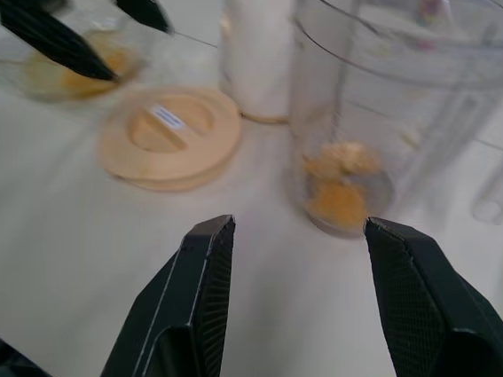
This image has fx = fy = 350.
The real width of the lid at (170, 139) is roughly 4.9 inches.
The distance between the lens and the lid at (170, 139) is 12.6 inches.
